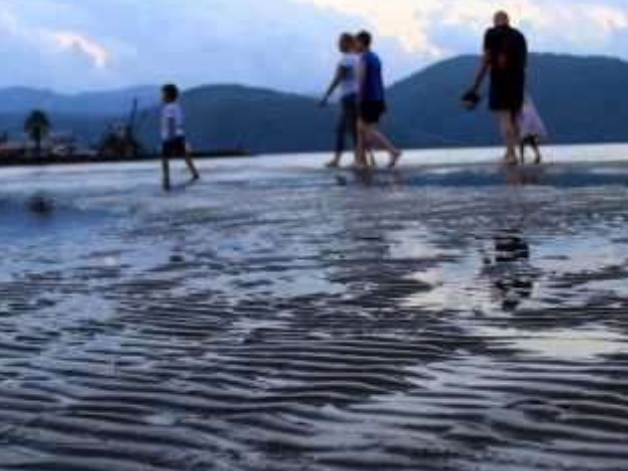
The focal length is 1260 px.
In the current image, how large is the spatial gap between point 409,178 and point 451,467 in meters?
19.1

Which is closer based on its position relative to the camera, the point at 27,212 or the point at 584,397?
the point at 584,397

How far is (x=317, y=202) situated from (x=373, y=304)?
9.52m

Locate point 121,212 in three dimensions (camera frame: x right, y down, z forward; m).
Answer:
(-2.43, -0.29, 16.21)

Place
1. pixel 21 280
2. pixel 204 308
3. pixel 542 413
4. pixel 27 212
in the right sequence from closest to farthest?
pixel 542 413 → pixel 204 308 → pixel 21 280 → pixel 27 212

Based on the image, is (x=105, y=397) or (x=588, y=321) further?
(x=588, y=321)

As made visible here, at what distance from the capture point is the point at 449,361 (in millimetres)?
4876

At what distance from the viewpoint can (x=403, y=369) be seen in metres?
4.81

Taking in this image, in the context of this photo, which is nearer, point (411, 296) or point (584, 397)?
point (584, 397)

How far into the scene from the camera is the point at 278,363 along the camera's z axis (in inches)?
200

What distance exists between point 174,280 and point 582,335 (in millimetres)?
3536

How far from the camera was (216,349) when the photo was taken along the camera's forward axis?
548 cm

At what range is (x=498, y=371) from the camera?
15.1 ft

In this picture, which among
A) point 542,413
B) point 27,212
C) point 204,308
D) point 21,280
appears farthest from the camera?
point 27,212

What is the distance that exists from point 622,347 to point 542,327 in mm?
624

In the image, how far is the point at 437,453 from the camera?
3.46m

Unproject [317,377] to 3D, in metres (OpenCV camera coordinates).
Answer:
(0.01, 0.54, 4.76)

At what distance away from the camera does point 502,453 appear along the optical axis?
3421 millimetres

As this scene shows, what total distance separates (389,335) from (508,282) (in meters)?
1.78

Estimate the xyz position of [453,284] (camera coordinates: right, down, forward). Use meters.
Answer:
(0.81, 0.29, 7.27)

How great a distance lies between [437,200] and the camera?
50.3ft

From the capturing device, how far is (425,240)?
401 inches

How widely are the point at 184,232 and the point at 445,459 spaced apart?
9.18 m
